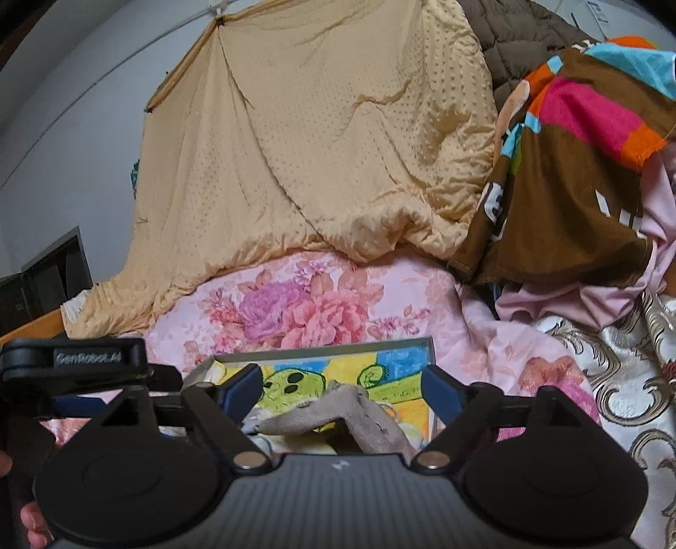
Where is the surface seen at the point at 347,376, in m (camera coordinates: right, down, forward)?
(0.006, 0.108, 0.395)

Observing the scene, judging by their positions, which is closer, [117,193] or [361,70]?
[361,70]

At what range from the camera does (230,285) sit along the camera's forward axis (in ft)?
1.984

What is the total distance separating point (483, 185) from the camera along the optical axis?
1.559 feet

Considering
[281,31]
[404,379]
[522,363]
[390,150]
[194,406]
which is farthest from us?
[281,31]

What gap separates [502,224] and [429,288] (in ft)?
0.538

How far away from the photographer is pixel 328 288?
540 mm

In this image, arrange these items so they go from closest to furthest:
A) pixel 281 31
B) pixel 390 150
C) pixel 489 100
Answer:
pixel 489 100 → pixel 390 150 → pixel 281 31

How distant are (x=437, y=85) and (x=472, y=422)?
621mm

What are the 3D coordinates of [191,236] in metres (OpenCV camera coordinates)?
(-0.377, -0.142, 0.710)

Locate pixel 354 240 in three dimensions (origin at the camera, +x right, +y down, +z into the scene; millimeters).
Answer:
(20, -87, 512)

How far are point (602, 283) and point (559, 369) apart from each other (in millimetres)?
107

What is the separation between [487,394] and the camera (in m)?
0.085

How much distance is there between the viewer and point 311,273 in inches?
22.49

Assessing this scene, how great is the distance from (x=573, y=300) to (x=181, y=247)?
2.606 ft

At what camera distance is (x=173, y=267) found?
70.8cm

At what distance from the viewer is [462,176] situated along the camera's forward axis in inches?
18.66

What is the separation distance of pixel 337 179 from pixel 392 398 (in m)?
0.530

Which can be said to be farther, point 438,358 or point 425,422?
point 438,358

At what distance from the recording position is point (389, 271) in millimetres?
535

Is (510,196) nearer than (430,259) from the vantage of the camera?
Yes

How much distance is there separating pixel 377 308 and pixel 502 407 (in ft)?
1.367

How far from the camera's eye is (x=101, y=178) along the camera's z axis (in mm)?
1089
